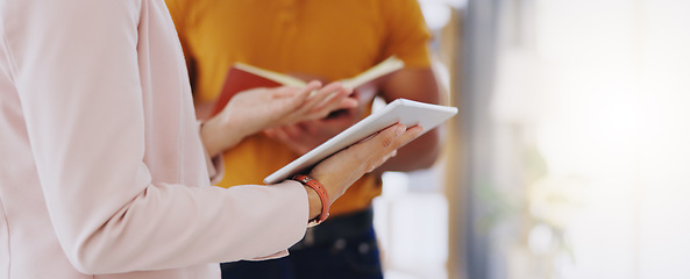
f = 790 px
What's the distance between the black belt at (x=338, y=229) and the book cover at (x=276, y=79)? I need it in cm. 26.2 centimeters
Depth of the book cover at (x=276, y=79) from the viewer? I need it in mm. 1114 millimeters
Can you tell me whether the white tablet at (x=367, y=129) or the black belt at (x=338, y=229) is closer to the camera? the white tablet
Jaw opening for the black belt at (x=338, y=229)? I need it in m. 0.036 meters
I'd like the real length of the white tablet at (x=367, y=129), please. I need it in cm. 21.2 centimeters
